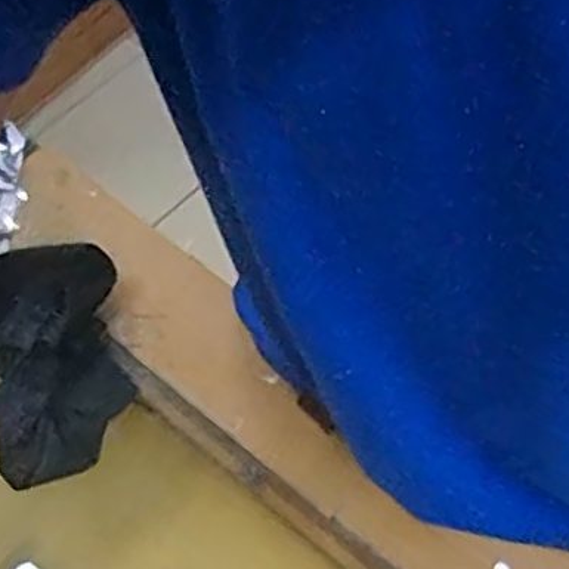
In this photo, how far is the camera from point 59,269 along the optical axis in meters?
0.57

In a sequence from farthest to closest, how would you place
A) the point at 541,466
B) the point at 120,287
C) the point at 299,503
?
1. the point at 120,287
2. the point at 299,503
3. the point at 541,466

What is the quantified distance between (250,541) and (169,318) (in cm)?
15.3

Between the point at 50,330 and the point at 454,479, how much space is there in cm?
27.0

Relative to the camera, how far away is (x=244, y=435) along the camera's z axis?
1.801 feet

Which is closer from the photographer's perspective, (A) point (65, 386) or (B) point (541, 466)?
(B) point (541, 466)

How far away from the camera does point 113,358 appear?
0.56 m

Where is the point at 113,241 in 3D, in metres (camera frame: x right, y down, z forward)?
(-0.117, -0.029, 0.615)

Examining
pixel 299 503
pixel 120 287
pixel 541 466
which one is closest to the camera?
pixel 541 466

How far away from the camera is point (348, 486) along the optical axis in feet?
1.74

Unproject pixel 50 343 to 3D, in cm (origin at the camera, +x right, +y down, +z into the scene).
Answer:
(-14.2, 3.6, 54.7)

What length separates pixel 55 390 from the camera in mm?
540

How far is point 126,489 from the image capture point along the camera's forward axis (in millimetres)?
565

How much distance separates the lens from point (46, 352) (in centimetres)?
54.4

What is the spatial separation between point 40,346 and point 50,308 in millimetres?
26

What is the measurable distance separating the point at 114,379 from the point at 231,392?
72 millimetres

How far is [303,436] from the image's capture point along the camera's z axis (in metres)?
0.55

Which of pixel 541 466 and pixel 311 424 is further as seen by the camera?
pixel 311 424

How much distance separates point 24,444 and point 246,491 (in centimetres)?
13.4

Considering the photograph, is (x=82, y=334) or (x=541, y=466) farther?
(x=82, y=334)

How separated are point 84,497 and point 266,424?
126mm

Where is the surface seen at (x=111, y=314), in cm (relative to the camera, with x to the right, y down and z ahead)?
(-11.3, 2.0, 58.8)

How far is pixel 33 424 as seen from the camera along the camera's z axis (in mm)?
532
